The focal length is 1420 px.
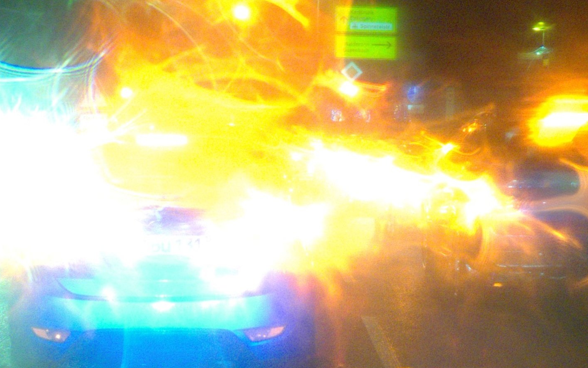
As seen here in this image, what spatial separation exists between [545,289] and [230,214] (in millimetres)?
4860

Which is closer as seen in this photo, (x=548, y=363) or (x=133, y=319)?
(x=133, y=319)

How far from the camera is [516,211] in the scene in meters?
11.9

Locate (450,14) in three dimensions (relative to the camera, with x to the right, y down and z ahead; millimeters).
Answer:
(5743, -6165, 52011)

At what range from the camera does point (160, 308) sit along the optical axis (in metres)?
7.66

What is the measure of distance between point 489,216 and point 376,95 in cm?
4073

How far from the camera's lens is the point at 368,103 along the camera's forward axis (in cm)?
5237

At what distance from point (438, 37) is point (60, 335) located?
4538cm

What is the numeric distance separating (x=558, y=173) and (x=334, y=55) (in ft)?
134

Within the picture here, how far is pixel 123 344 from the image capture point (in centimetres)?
764

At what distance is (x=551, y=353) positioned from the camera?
10.1m

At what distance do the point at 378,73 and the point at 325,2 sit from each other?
129 inches

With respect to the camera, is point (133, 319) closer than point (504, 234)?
Yes

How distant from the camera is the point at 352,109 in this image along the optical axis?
52.4 m

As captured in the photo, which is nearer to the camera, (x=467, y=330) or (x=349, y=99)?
(x=467, y=330)

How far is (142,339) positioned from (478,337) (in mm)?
4612

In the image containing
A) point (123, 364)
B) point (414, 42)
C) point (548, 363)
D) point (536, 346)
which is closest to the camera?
point (123, 364)

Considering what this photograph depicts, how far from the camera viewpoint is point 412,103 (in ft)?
159

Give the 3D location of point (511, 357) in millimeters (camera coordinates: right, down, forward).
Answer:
(1505, 1194, 9890)

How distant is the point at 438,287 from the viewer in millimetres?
11973

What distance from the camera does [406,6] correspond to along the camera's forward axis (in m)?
52.2

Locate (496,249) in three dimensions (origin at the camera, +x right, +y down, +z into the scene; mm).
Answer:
(1689, 542, 11895)

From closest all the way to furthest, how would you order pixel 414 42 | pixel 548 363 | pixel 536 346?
1. pixel 548 363
2. pixel 536 346
3. pixel 414 42
